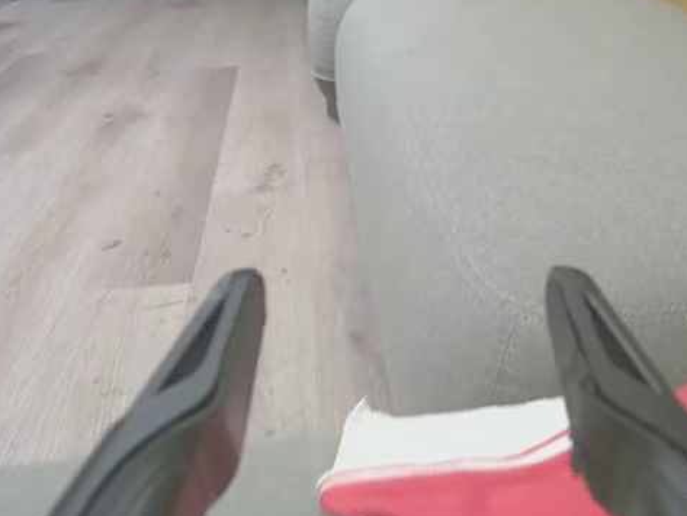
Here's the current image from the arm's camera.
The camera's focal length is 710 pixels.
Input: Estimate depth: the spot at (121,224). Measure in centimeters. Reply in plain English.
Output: The spot at (121,224) is at a depth of 129 centimeters.
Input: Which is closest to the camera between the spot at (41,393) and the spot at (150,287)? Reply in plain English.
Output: In the depth comparison of the spot at (41,393) and the spot at (150,287), the closer one is the spot at (41,393).
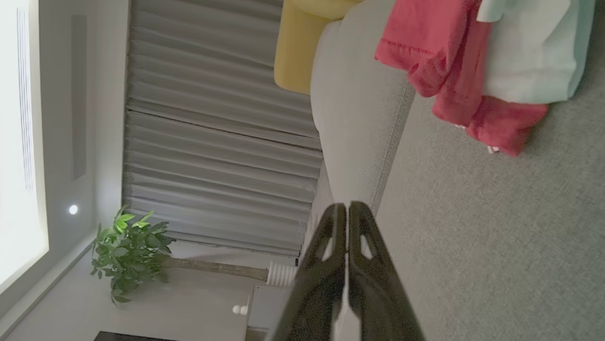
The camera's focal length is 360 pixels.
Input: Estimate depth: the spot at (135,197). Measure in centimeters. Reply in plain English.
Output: The spot at (135,197) is at a depth of 411 centimeters.
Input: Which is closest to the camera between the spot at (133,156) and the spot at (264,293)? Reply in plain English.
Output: In the depth comparison of the spot at (133,156) and the spot at (264,293), the closer one is the spot at (264,293).
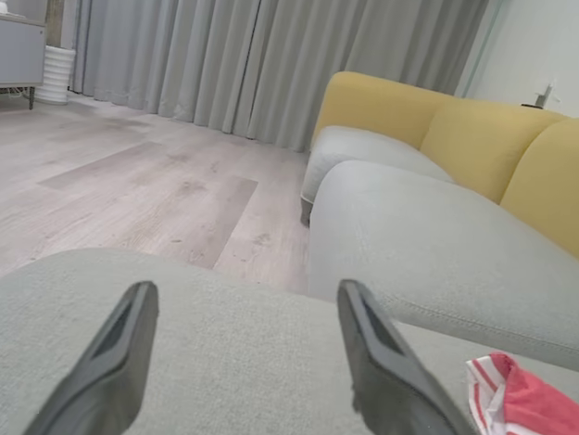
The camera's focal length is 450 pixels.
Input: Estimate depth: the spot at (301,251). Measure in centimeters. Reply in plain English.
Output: The spot at (301,251) is at a depth of 163 centimeters.
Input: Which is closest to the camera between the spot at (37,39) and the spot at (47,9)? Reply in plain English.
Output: In the depth comparison of the spot at (37,39) and the spot at (47,9), the closer one is the spot at (37,39).
